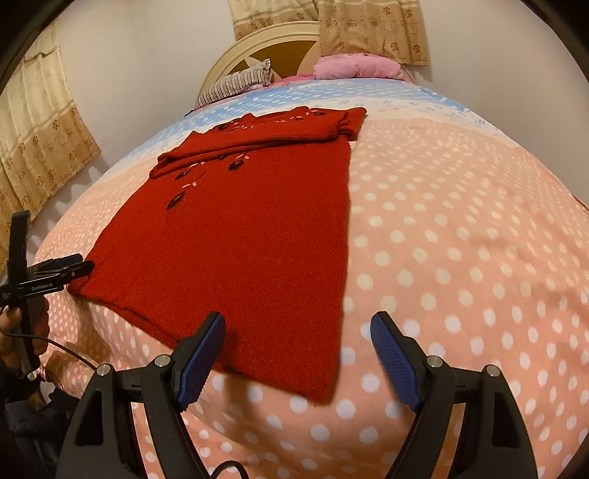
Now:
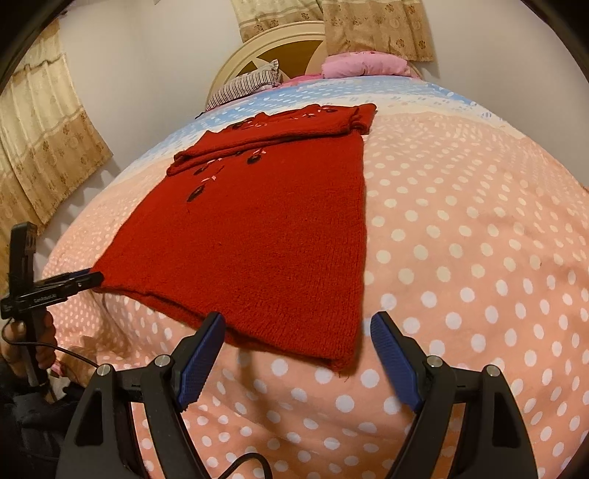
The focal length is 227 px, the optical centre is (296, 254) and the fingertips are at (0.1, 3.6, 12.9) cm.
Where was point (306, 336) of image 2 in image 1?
[280, 369]
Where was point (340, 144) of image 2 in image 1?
[326, 151]
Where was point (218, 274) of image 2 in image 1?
[197, 293]
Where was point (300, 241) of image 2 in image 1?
[280, 261]
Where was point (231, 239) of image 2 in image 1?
[211, 254]
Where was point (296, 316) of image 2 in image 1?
[271, 346]
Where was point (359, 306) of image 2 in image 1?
[337, 337]
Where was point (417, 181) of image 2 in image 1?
[405, 196]
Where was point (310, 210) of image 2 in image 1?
[292, 225]
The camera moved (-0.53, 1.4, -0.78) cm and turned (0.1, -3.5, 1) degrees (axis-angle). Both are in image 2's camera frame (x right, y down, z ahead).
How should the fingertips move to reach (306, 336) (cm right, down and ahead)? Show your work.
Match in image 1: (280, 369)
Lens distortion: too large to triangulate
Depth ≈ 11.2 cm
Right of the camera ≈ 0.5 cm
Down from the camera ≈ 4.3 cm
Offset = (right, down, depth) - fingertips = (0.5, 4.3, 11.2) - (0.1, 3.6, 12.9) = (0.4, 0.7, -1.7) cm
Is that point where the fingertips would close? yes
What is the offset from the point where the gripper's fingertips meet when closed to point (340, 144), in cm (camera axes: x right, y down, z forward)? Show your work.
Match in image 1: (326, 151)
Lens distortion: too large to triangulate
Depth ≈ 24.9 cm
Right of the camera ≈ 5.4 cm
Down from the camera ≈ -13.3 cm
Offset = (right, down, depth) - fingertips = (5.4, -13.3, 24.9) - (0.1, 3.6, 12.9) = (5.3, -16.9, 12.0) cm
Is that point where the fingertips would close? no
